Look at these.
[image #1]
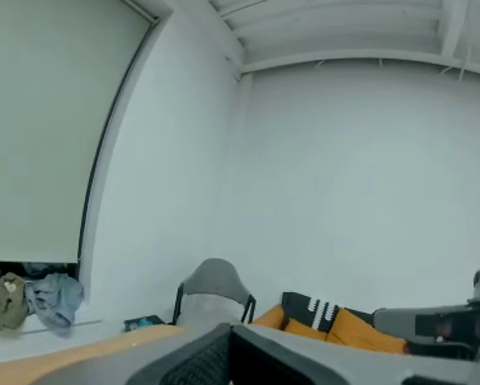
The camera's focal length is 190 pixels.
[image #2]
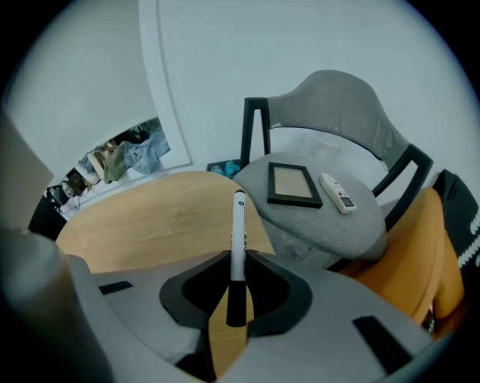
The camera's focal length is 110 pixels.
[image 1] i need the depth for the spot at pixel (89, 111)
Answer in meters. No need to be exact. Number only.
1.0
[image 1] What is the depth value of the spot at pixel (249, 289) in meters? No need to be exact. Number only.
1.5
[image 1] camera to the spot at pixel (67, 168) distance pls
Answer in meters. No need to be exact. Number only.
0.9
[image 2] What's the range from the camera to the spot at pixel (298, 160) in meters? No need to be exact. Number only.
0.4
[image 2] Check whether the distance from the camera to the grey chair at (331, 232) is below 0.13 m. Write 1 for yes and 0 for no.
0
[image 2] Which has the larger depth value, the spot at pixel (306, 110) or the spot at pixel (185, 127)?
spot at pixel (185, 127)
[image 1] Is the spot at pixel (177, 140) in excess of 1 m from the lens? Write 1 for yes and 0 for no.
1
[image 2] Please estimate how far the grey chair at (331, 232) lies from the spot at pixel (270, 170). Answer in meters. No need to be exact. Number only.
0.2
